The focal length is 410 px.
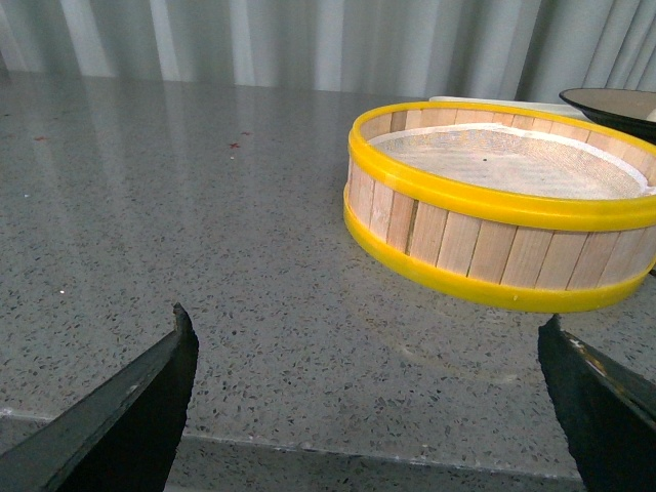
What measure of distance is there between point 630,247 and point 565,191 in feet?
0.349

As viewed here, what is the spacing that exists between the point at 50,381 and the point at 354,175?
0.200 metres

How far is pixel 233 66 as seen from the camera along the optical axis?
732mm

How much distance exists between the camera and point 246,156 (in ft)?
1.382

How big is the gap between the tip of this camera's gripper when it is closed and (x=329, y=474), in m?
0.082

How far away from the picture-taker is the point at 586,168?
1.108 ft

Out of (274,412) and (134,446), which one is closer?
(134,446)

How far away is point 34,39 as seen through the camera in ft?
2.415

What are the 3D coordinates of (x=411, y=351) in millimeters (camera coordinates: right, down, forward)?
(41, 48, 198)

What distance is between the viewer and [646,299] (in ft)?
0.794

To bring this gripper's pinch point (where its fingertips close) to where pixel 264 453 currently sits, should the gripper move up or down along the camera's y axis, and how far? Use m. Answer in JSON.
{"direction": "down", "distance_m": 0.055}

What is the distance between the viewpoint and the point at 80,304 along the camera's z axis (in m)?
0.215

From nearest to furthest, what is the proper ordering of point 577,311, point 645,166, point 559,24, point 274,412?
point 274,412, point 577,311, point 645,166, point 559,24

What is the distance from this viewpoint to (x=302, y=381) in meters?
0.179

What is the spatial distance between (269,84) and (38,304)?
2.076ft

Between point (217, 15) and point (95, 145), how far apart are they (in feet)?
1.299

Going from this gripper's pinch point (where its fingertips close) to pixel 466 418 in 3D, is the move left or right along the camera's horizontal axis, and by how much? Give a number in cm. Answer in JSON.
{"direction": "right", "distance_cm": 4.8}

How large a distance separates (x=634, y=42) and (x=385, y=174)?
685mm

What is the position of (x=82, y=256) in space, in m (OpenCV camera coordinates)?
(-0.153, 0.003, 0.253)

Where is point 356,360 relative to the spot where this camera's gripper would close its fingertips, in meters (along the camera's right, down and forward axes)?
(0.004, 0.029, 0.089)

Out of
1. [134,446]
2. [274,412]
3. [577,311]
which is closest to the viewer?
[134,446]

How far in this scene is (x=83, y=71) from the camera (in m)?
0.745

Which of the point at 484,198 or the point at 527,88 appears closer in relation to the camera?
the point at 484,198

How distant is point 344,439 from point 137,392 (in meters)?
0.105

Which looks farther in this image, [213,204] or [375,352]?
[213,204]

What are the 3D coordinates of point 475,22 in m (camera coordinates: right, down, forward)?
(0.248, -0.387, 0.682)

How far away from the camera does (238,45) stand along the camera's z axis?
0.704 m
